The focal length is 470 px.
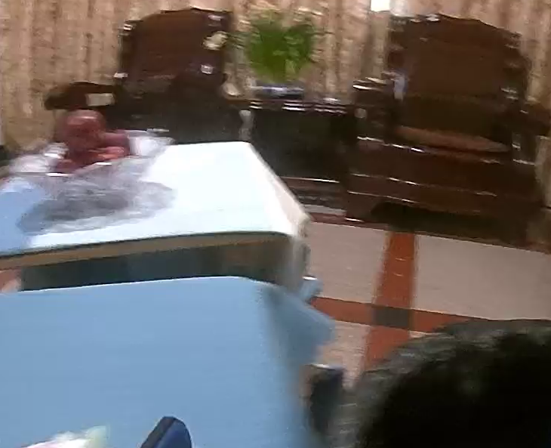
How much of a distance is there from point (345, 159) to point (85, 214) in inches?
59.34

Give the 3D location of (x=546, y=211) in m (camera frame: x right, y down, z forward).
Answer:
(1.499, -0.110, 2.286)

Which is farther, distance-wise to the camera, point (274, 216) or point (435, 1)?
point (435, 1)

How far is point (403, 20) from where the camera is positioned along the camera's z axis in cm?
230.6

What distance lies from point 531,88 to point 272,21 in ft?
4.776

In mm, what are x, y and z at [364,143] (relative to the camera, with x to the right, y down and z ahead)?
(356, -339, 1884)

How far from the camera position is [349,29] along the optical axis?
2480 millimetres

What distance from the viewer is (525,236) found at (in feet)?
5.907

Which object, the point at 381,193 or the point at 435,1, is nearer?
the point at 381,193

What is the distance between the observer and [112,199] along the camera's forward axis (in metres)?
0.681

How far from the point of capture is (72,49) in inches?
120.00

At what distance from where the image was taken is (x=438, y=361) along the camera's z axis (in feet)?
0.983

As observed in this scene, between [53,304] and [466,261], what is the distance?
1538 mm

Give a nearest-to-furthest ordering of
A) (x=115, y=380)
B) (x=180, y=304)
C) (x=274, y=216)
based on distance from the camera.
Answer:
(x=115, y=380) < (x=180, y=304) < (x=274, y=216)

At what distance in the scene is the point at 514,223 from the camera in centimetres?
178.6

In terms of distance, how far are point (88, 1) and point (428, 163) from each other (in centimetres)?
265.4

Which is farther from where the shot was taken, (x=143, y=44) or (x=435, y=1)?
(x=143, y=44)

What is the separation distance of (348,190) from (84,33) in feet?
7.771

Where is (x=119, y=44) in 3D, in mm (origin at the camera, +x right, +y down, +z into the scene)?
(-1116, -1251, 2930)

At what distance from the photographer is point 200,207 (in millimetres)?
680

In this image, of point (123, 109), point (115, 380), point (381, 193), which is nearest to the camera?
point (115, 380)

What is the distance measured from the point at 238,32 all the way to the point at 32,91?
1.851 m

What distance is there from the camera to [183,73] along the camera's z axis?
260.6cm
